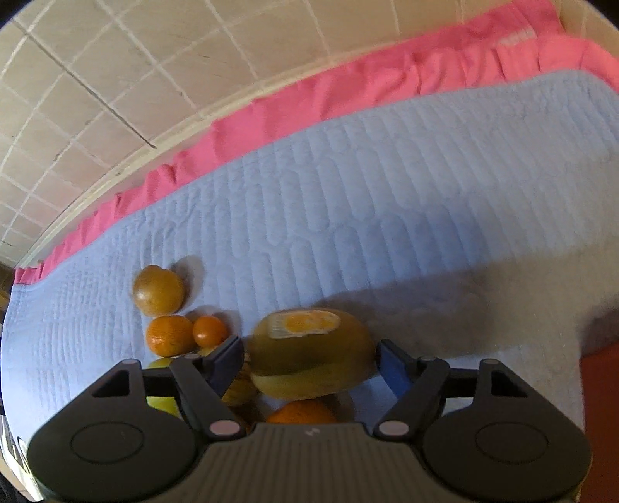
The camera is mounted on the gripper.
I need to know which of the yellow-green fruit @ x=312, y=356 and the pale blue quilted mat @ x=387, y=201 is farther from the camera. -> The pale blue quilted mat.
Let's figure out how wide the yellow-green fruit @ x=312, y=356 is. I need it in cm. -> Roughly 4.1 centimeters.
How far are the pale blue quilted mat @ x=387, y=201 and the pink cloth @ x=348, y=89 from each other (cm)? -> Roughly 11.6 centimeters.
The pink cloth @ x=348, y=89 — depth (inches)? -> Roughly 8.5 inches.
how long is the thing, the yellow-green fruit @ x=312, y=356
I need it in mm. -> Roughly 59 millimeters.
